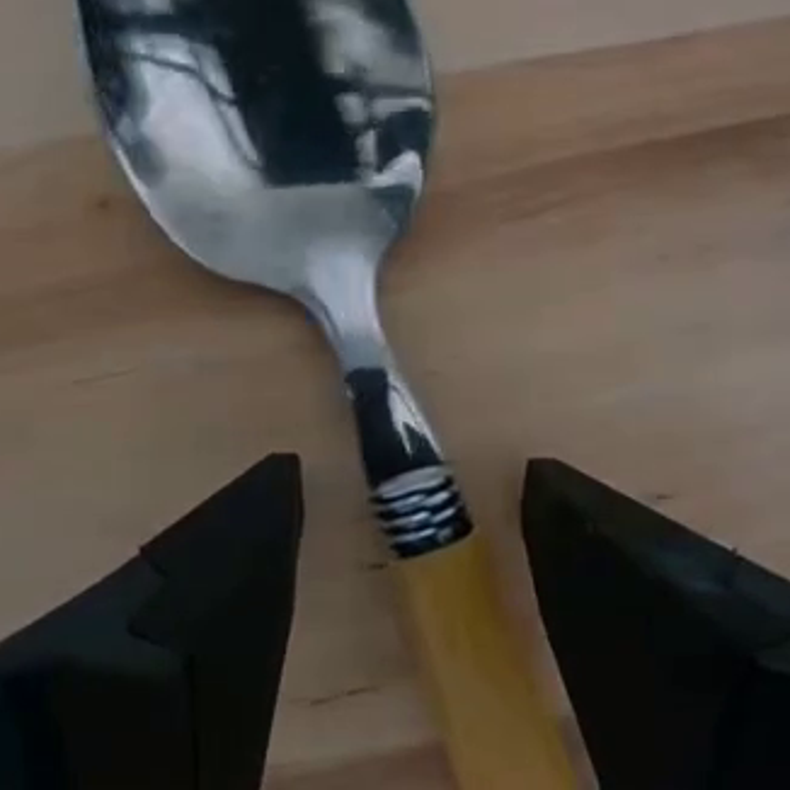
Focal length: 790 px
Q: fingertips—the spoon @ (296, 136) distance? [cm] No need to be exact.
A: 5 cm.
